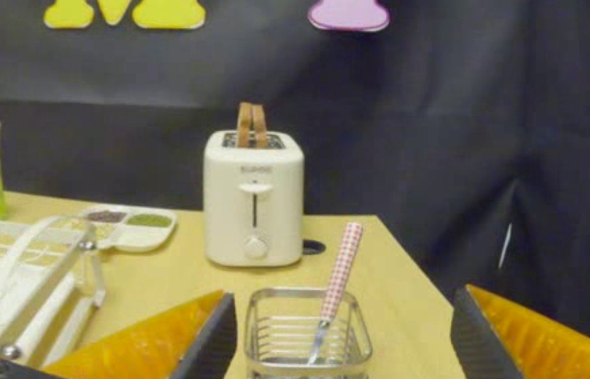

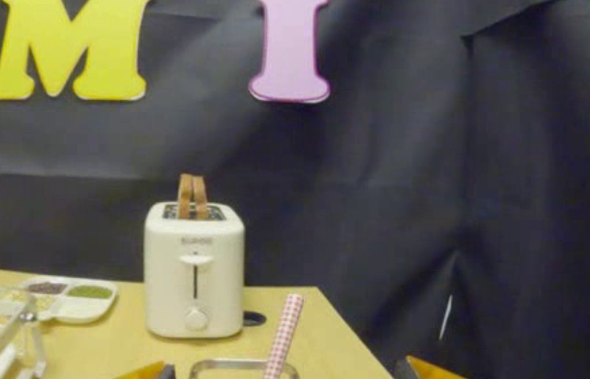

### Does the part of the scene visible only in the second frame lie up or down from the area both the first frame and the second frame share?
up

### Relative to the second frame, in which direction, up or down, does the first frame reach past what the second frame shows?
down

